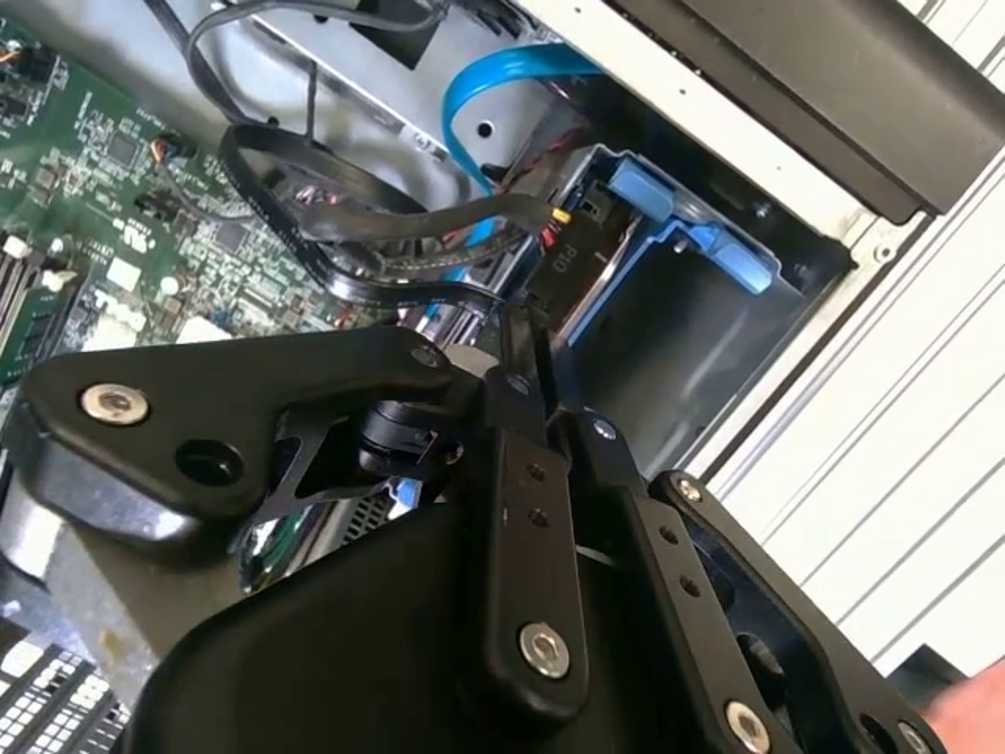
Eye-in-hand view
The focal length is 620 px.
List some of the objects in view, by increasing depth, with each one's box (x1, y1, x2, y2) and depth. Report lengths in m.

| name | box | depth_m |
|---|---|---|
| blue plastic drive bracket | [609, 157, 675, 223] | 0.151 |
| blue plastic drive bracket | [688, 225, 774, 295] | 0.154 |
| green circuit board | [0, 19, 372, 388] | 0.298 |

